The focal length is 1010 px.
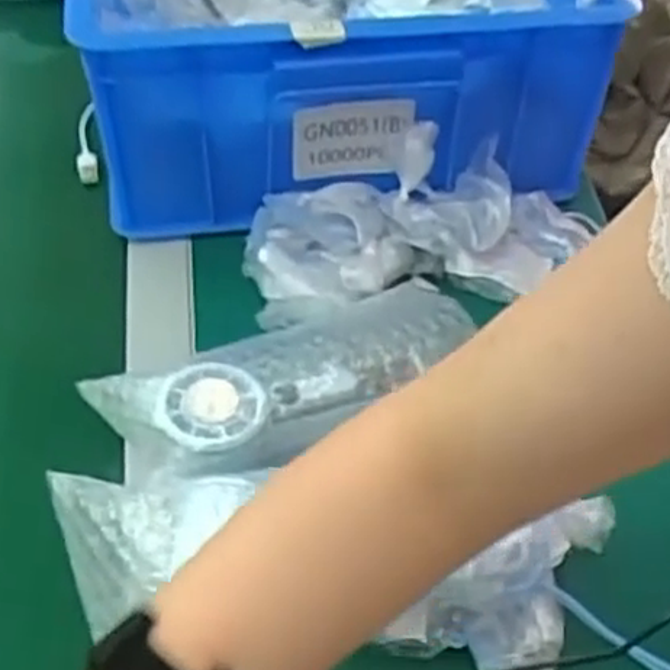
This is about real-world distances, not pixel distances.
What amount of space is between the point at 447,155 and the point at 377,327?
15.5cm

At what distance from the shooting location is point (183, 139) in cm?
62.6

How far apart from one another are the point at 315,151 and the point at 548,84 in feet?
0.511

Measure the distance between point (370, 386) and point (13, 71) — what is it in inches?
24.26

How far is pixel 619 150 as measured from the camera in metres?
1.758

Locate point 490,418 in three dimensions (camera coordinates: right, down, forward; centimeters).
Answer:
(4.8, 2.6, 30.8)

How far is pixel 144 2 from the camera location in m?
0.743

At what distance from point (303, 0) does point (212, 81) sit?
0.637 feet

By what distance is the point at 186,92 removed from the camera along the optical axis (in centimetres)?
59.4

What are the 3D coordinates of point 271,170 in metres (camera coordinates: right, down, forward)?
(-0.041, -0.108, 0.662)

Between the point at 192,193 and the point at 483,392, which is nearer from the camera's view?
the point at 483,392

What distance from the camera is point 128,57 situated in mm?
569

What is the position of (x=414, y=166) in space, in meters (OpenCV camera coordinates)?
(0.050, -0.106, 0.626)

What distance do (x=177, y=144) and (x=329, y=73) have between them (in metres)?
0.107

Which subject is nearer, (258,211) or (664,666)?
(664,666)

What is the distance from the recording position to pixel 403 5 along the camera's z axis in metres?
0.700

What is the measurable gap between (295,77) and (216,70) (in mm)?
46

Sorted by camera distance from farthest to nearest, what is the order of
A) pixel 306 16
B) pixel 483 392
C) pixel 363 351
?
pixel 306 16, pixel 363 351, pixel 483 392

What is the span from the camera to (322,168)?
67.1 cm

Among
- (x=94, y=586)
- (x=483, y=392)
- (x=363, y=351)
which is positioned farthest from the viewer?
(x=363, y=351)

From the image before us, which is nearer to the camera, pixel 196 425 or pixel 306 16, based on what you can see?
pixel 196 425

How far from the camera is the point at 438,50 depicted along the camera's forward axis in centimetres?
59.3

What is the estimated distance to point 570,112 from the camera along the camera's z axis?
660 millimetres
